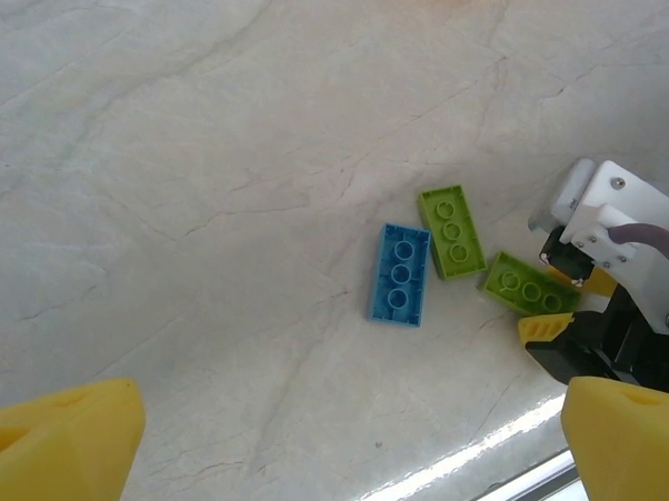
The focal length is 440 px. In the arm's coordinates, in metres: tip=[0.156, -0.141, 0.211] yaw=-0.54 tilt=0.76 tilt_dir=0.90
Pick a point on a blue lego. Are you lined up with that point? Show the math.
Blue lego: pixel (401, 273)
Spot straight below the gripper: (312, 380)
Offset right in the picture ≈ 0.056 m
Offset up in the picture ≈ 0.068 m
Picture right, in the arm's axes = (cos(yaw), sin(yaw)) = (cos(-0.54), sin(-0.54)) = (0.858, -0.514)
Picture up, in the arm's axes = (-sin(yaw), cos(yaw)) = (0.514, 0.858)
Move = offset right * picture right + offset up * picture up = 0.056 * (0.858, -0.514) + 0.068 * (0.514, 0.858) = (0.083, 0.030) m
New position = tip + move = (0.156, -0.141) + (0.083, 0.030) = (0.239, -0.111) m
Distance to move = sqrt(0.083^2 + 0.030^2) = 0.088 m
Lined up (within 0.02 m)? 0.088 >= 0.02, so no
